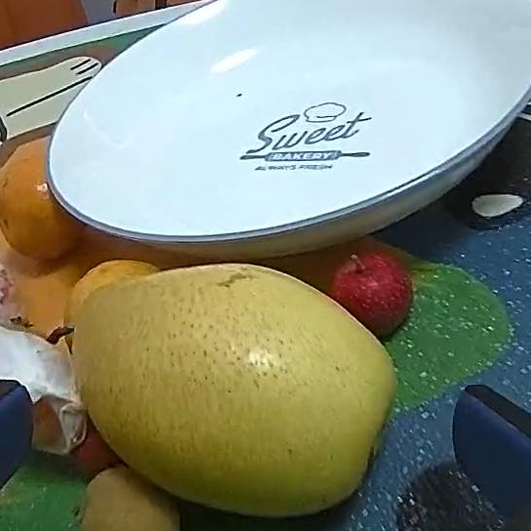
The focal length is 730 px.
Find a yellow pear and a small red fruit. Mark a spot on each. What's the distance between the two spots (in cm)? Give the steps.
Yellow pear: at (230, 384), depth ~ 15.2 cm
Small red fruit: at (372, 282), depth ~ 20.6 cm
Gap across the image ~ 4.3 cm
Depth gap = 20.6 - 15.2 = 5.4 cm
Straight-line distance = sqrt(gap across the image**2 + depth gap**2) = sqrt(4.3**2 + 5.4**2) = 6.9 cm
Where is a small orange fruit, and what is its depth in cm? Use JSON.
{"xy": [30, 217], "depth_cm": 27.9}
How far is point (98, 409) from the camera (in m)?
0.17
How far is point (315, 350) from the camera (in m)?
0.15
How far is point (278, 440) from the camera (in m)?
0.15
